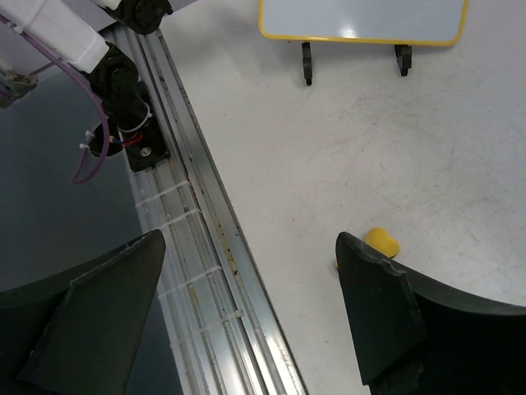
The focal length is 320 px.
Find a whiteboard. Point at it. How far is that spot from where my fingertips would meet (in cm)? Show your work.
Where the fingertips would meet: pixel (249, 238), depth ~ 14.9 cm
Whiteboard: pixel (417, 22), depth ~ 44.7 cm
Ahead = object depth - fingertip depth = 44.7 - 14.9 = 29.8 cm
Right of the fingertips ~ 22.2 cm
Down from the fingertips ~ -26.9 cm
Distance = sqrt(ahead**2 + right**2 + down**2) = sqrt(29.8**2 + 22.2**2 + (-26.9)**2) = 45.9 cm
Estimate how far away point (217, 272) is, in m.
0.43
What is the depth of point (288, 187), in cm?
45.8
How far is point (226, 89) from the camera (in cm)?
56.8
